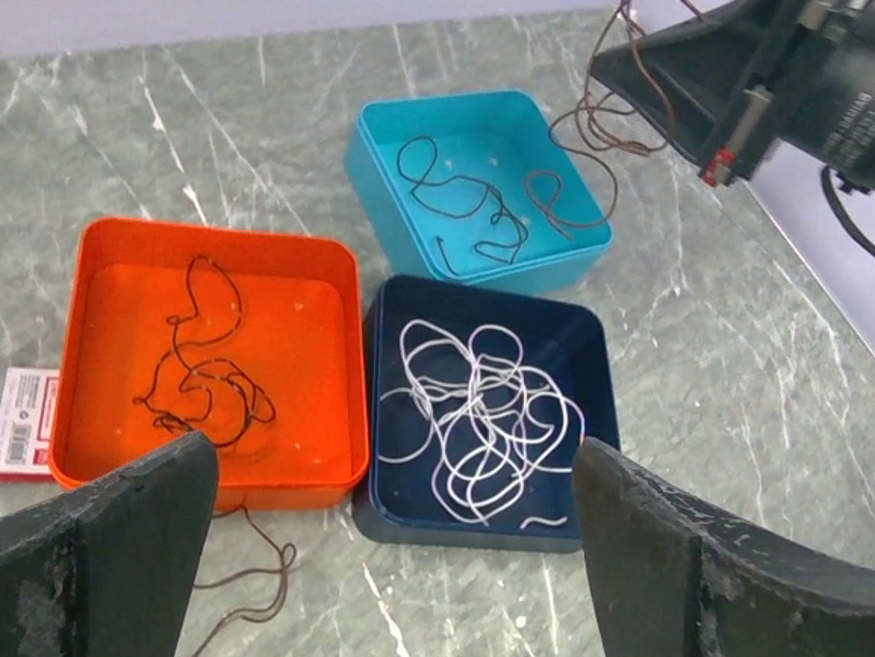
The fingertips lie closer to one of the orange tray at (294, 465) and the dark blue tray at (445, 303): the orange tray.
